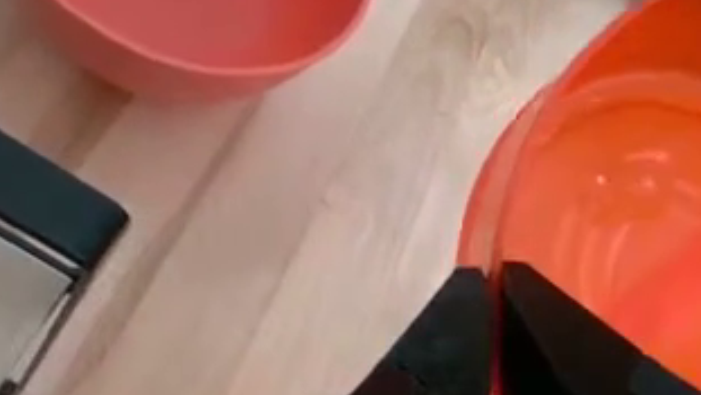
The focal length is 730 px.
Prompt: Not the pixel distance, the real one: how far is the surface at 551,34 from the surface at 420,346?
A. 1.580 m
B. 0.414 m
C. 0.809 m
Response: B

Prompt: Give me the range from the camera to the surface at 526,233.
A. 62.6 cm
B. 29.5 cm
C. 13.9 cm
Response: C

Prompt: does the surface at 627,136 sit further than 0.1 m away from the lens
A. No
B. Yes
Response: B

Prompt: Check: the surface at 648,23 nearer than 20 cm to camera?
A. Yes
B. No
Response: A

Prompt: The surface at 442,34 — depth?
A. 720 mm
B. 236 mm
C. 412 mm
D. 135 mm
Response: C

